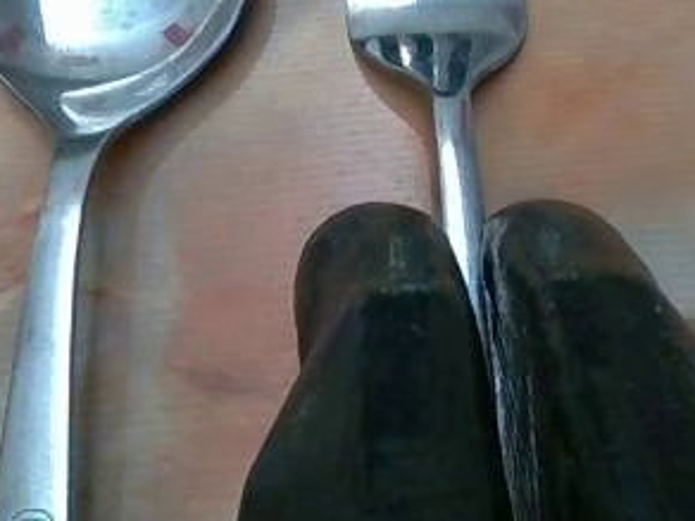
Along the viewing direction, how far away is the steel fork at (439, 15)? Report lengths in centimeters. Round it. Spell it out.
thirteen centimetres
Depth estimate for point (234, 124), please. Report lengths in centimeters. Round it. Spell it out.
twelve centimetres
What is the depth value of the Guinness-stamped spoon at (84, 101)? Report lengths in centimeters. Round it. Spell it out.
twelve centimetres
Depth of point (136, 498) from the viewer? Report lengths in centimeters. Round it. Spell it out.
ten centimetres
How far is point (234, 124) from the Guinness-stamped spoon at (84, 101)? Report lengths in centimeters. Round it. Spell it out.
two centimetres
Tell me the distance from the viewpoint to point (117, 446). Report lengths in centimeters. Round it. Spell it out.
ten centimetres
